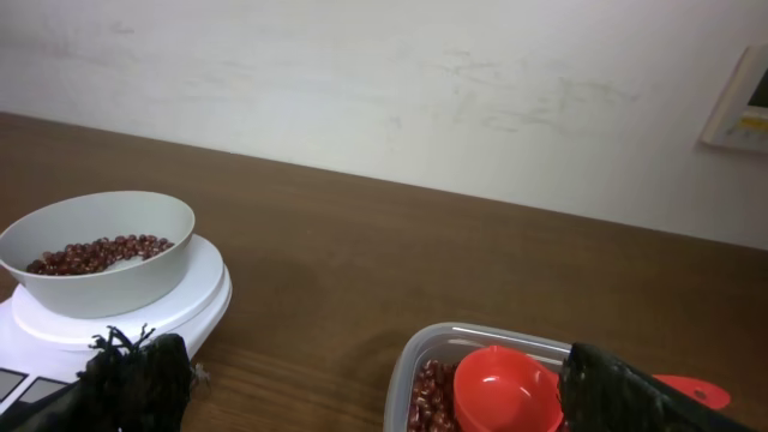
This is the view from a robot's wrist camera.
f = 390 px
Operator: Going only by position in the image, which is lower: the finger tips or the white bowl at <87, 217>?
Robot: The finger tips
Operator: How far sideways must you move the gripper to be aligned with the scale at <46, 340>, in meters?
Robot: Left 0.224 m
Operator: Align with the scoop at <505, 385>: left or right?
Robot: Right
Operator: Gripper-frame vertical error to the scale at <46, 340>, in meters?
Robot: Down 0.112 m
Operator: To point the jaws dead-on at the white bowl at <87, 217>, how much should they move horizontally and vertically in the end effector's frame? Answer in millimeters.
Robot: Left 245 mm, down 64 mm
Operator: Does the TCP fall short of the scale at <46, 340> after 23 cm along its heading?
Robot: No
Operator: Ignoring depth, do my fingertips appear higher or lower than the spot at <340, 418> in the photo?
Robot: Higher
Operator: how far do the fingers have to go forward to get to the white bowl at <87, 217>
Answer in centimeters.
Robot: Approx. 21.7 cm
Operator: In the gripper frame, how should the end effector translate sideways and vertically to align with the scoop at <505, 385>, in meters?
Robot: Right 0.075 m, down 0.119 m
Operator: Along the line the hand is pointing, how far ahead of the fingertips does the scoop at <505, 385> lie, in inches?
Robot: Approx. 3.9 in
